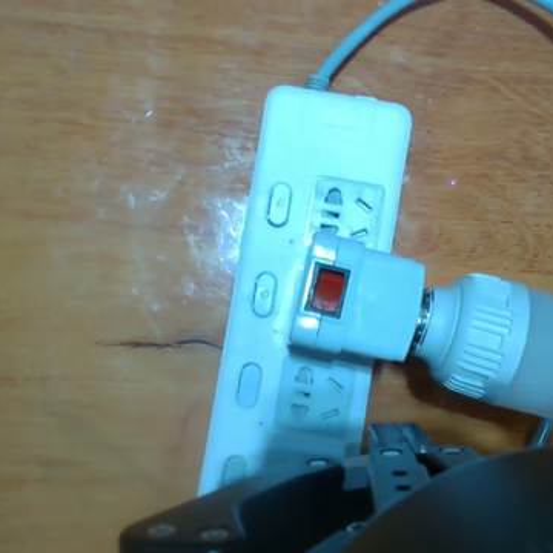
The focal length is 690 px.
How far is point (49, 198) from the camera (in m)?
0.352
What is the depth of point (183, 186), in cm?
35.4
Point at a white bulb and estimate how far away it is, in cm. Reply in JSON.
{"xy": [530, 349], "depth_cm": 25.4}
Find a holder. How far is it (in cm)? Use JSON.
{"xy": [352, 304], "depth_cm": 25.5}
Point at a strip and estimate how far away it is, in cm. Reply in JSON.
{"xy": [304, 169], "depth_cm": 32.2}
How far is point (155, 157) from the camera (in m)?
0.354
